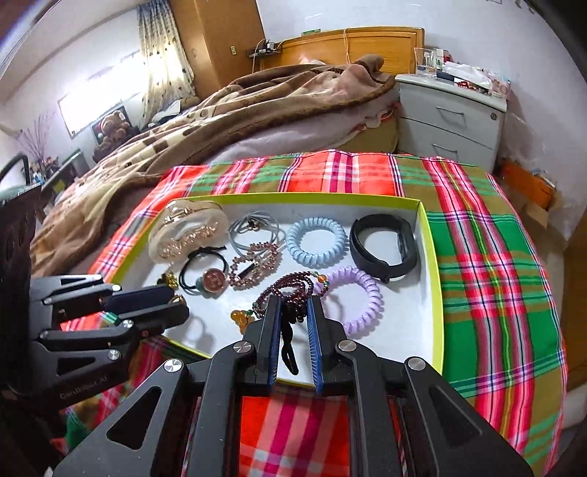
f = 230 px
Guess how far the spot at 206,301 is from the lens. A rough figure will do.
0.18 m.
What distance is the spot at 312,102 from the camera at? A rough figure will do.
0.55 m.
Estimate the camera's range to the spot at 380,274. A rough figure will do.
0.16 m.
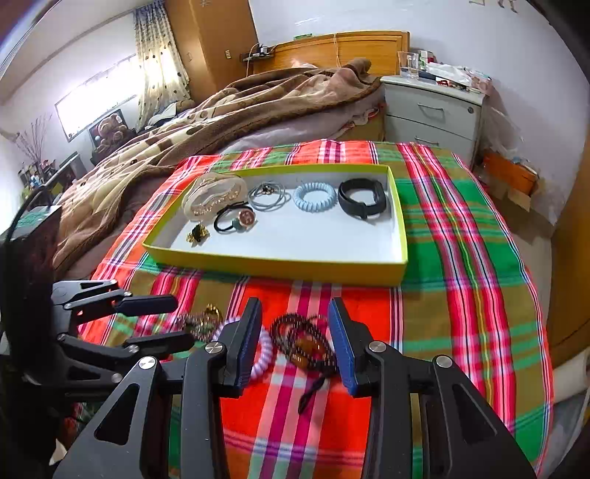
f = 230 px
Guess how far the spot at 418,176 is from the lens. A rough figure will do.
0.27 m.
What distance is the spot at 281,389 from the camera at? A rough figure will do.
0.14 m.
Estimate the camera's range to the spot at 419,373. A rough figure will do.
0.06 m.
